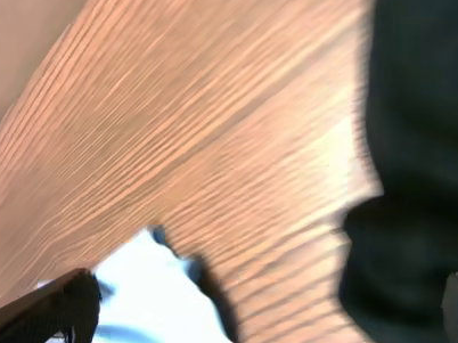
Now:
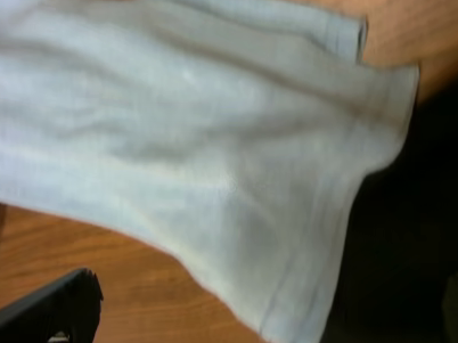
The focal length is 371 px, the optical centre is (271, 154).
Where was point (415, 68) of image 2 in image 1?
out of view
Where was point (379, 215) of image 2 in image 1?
out of view
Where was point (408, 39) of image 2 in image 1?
out of view
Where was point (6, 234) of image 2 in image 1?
out of view
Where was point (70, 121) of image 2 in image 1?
out of view
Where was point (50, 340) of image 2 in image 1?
on the gripper
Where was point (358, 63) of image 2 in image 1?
out of view
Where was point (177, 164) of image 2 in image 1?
out of view
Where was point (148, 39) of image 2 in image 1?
out of view
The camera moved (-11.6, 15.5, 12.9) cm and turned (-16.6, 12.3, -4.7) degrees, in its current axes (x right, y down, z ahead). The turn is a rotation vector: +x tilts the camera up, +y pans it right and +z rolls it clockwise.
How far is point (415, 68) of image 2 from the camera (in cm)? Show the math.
Match in image 1: out of view, so can't triangulate
Estimated depth: about 15.4 cm
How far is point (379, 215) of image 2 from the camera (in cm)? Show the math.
Match in image 1: out of view, so can't triangulate
Estimated depth: about 15.9 cm
